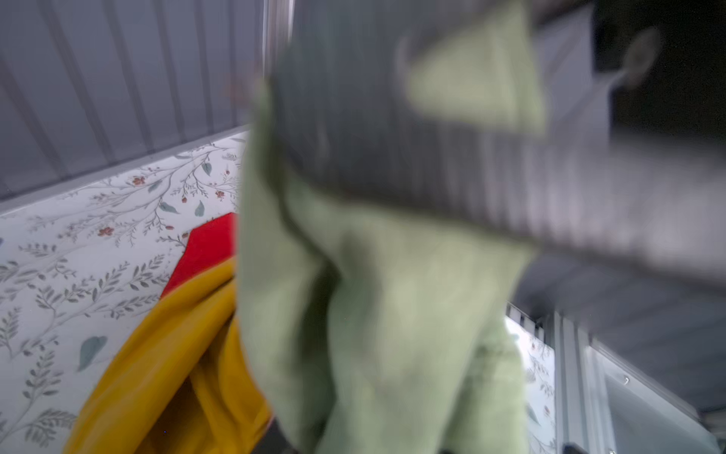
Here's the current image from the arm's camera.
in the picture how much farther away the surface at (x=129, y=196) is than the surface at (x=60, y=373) 5.1 inches
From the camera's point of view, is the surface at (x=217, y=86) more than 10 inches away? yes
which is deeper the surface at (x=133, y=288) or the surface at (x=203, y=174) the surface at (x=203, y=174)
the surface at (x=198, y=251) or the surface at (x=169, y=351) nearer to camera the surface at (x=169, y=351)
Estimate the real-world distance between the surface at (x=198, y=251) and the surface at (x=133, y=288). 2.9 inches
